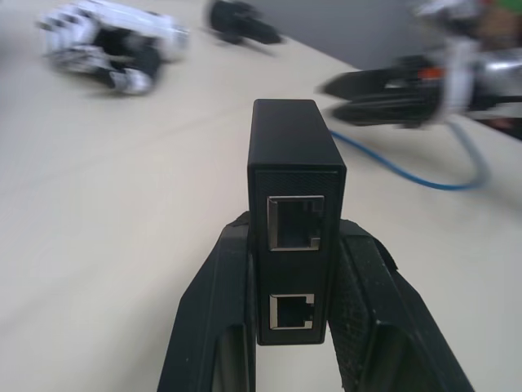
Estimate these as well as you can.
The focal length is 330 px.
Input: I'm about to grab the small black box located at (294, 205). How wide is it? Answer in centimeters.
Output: The small black box located at (294, 205): about 1.9cm.
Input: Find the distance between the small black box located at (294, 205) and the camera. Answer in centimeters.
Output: Around 7.1cm.
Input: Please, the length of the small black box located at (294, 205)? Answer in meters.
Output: 0.073m.
